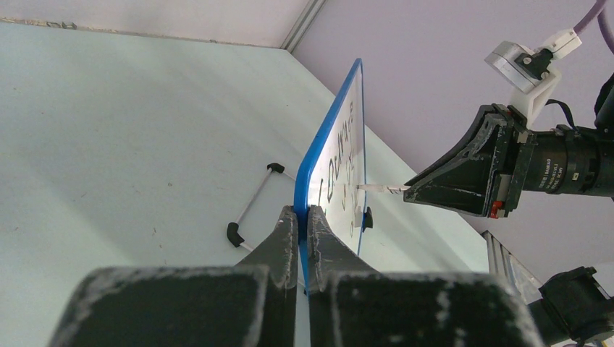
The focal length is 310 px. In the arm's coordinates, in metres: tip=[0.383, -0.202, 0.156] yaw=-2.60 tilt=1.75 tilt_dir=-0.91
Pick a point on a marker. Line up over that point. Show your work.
Marker: pixel (400, 188)
Where the gripper would land: (192, 339)
Error right in the image ≈ 0.151 m
Error up in the image ≈ 0.159 m
Image right, in the arm's axes = (cos(yaw), sin(yaw)) = (cos(-2.60), sin(-2.60)) = (-0.857, -0.516)
Image up, in the arm's axes = (-sin(yaw), cos(yaw)) = (0.516, -0.857)
Move = error right × image right + error up × image up = 0.151 × (-0.857, -0.516) + 0.159 × (0.516, -0.857) = (-0.047, -0.214) m
Goal = tip + move = (0.383, -0.202) + (-0.047, -0.214) = (0.336, -0.416) m
Length of the move = √((-0.047)² + (-0.214)²) = 0.219 m
Lined up already (within 0.02 m)? 0.219 ≥ 0.02, so no
